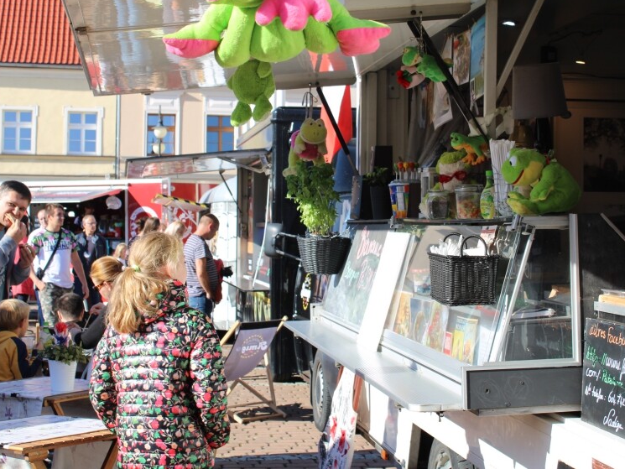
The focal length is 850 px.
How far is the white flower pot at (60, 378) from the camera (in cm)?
471.5
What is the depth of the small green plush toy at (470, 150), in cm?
513.7
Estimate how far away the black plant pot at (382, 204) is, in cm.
664.8
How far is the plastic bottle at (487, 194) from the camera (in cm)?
465.6
